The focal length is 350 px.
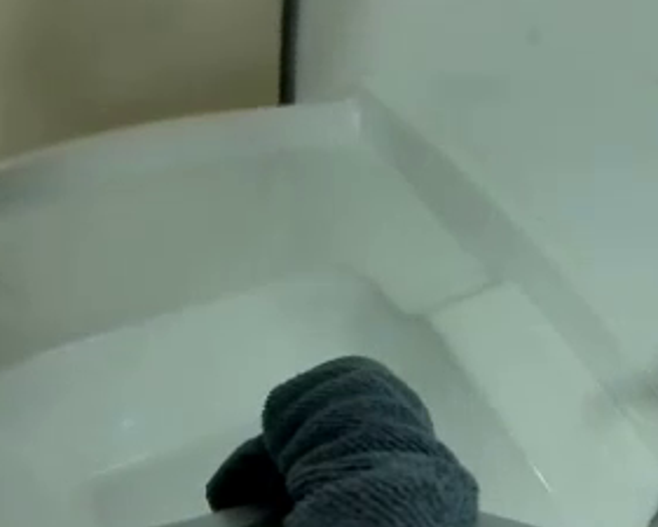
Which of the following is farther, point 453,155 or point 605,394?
point 453,155

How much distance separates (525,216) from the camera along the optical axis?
0.27m

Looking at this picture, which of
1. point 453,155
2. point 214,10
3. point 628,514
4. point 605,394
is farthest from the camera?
point 214,10

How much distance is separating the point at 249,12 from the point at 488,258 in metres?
0.56

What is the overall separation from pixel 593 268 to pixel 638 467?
149mm

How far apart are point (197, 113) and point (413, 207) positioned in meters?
0.46

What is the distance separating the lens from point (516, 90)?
0.819ft

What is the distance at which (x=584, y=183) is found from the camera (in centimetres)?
21.5

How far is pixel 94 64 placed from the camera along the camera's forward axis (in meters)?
0.48

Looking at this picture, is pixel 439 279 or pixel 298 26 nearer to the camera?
pixel 439 279

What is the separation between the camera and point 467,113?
300mm

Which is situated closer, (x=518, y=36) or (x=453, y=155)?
(x=518, y=36)

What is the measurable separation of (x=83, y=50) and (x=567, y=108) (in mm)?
640

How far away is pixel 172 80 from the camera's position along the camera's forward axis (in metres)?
0.55

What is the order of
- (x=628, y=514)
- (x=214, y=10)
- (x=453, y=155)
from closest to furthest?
(x=628, y=514), (x=453, y=155), (x=214, y=10)

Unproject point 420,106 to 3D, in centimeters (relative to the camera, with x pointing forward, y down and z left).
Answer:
(35.2, -16.5, -9.1)

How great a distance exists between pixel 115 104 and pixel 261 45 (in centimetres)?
25.9

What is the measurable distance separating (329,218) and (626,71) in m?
0.24

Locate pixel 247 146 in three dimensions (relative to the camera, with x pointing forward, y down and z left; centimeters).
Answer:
(36.2, -12.1, 8.4)

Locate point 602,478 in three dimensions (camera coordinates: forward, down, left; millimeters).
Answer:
(166, 138, -183)

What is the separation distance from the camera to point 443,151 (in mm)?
321

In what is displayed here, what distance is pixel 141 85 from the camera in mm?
535

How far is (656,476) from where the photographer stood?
0.515 ft
